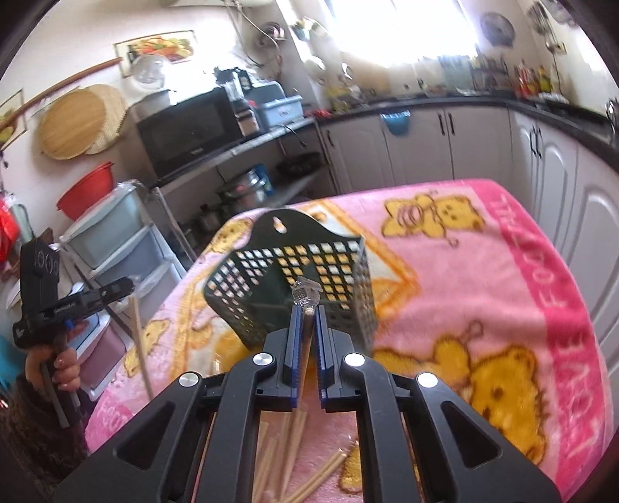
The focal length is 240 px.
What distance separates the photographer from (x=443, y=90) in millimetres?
1129

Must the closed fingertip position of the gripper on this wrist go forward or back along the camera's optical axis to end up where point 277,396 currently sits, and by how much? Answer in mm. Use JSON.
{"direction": "back", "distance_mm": 65}

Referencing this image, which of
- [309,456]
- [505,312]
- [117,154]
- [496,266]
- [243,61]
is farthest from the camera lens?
[243,61]

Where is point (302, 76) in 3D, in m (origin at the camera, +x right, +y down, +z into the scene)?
(-0.036, -1.389, 1.466)

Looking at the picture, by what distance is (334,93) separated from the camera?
166.3 cm

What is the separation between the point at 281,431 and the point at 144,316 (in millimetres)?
796

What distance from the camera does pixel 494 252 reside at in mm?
284

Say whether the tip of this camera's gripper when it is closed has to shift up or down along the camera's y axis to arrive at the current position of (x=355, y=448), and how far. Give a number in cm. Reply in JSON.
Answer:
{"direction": "down", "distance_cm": 14.3}

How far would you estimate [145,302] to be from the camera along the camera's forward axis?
0.720 m

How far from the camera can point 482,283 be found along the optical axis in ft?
0.833

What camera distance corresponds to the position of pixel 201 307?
427 millimetres

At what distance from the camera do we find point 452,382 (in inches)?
7.02

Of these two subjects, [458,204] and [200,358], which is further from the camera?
[458,204]

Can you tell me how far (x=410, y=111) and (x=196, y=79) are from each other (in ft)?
4.272

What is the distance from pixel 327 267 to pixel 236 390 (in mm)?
204

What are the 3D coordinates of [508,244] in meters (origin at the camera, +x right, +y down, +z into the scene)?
(0.324, -0.017, 0.280)

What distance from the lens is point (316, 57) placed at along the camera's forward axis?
141.0 centimetres

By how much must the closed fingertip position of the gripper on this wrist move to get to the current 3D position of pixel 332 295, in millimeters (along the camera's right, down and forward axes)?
(29, 12, 152)

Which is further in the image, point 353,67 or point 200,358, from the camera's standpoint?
point 353,67

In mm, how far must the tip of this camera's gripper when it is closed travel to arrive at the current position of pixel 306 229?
127

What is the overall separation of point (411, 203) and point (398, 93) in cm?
161.1

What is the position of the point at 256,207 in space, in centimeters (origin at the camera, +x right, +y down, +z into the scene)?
(-24.5, -22.8, 110.7)

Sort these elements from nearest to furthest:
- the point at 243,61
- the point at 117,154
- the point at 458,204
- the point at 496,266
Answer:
the point at 496,266, the point at 458,204, the point at 117,154, the point at 243,61

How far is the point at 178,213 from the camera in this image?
1118 mm

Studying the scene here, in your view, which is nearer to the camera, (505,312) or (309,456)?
(309,456)

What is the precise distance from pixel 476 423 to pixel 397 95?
6.782 feet
